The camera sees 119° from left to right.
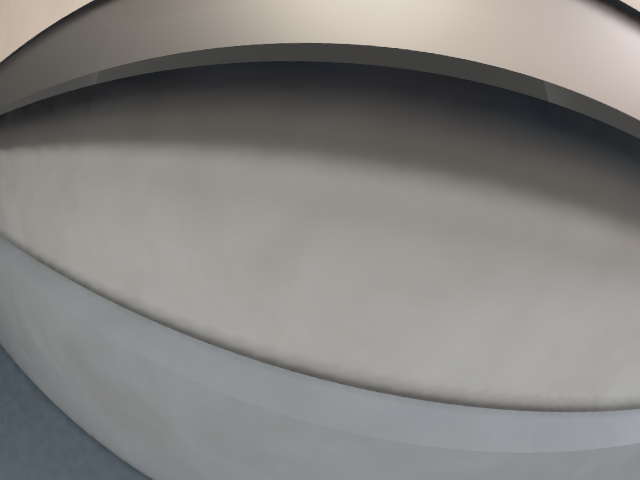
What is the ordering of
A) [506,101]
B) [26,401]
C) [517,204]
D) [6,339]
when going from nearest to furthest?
[506,101]
[517,204]
[26,401]
[6,339]

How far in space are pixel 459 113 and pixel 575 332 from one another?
47.5 centimetres

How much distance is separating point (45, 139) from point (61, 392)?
994 millimetres

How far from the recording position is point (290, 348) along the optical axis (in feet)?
2.004

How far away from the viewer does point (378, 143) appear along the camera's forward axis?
46.4cm

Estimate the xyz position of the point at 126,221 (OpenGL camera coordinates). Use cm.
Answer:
(-46.9, 4.5, -64.9)

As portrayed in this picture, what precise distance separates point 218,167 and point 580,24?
593 mm

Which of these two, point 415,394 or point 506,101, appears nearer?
point 506,101

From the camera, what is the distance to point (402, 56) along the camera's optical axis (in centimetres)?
26.8

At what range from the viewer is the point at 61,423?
2.895 feet

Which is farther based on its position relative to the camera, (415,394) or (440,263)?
(415,394)

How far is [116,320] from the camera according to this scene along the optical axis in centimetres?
64.8

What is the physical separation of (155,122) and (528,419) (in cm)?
100.5

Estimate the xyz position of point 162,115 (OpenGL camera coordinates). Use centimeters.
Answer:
(-32.7, 25.9, -55.0)

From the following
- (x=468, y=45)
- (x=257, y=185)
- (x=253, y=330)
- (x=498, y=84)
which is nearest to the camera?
(x=468, y=45)

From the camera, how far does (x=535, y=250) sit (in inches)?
17.15

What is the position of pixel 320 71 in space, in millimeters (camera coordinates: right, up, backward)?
(1, 275, -454)

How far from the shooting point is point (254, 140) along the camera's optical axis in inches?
20.26

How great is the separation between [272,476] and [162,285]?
1.713ft

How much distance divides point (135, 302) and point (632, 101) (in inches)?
40.62

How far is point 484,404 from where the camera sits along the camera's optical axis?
0.532m

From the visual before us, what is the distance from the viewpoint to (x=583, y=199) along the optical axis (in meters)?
0.388

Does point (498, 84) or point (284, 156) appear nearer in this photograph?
point (498, 84)
